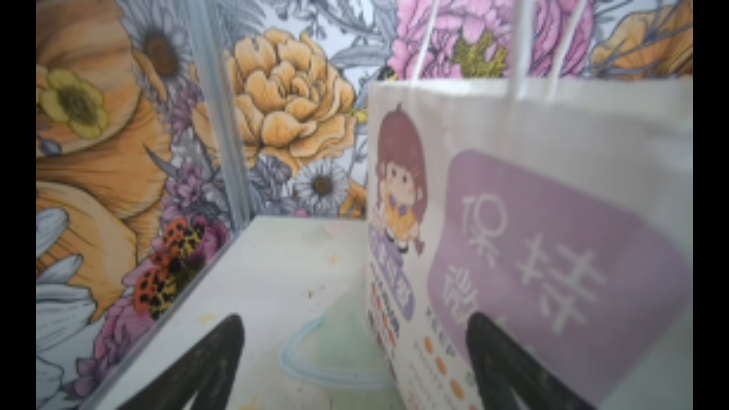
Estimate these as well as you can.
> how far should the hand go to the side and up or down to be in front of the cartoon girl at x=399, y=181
29 mm to the right and 28 mm up
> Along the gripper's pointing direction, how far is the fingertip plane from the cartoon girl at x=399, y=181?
81 mm
